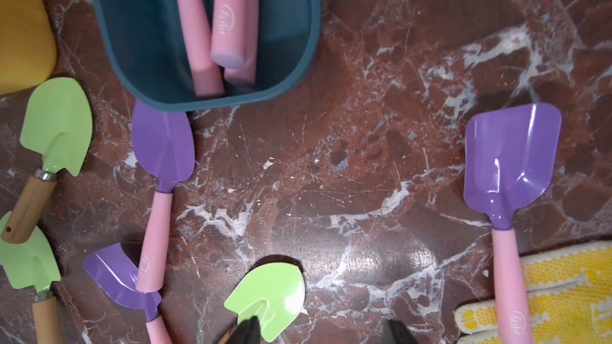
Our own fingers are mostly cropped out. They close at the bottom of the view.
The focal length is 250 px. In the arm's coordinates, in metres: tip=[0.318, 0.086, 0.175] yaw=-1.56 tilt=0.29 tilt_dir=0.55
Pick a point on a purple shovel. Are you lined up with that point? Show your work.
Purple shovel: at (512, 136)
Going straight down, the gripper lands at: (346, 203)
Offset right in the image ~ 0.136 m
Offset up in the image ~ 0.065 m
Image right, in the arm's axes = (cos(yaw), sin(yaw)) = (cos(-1.56), sin(-1.56)) = (0.011, -1.000)
Image up, in the arm's axes = (-sin(yaw), cos(yaw)) = (1.000, 0.011)
Move = offset right * image right + offset up * image up = 0.136 * (0.011, -1.000) + 0.065 * (1.000, 0.011) = (0.066, -0.135) m
New position = tip + move = (0.318, 0.086) + (0.066, -0.135) = (0.384, -0.049) m
Length of the move = sqrt(0.066**2 + (-0.135)**2) = 0.150 m
Lined up (within 0.02 m)? 0.150 >= 0.02, so no
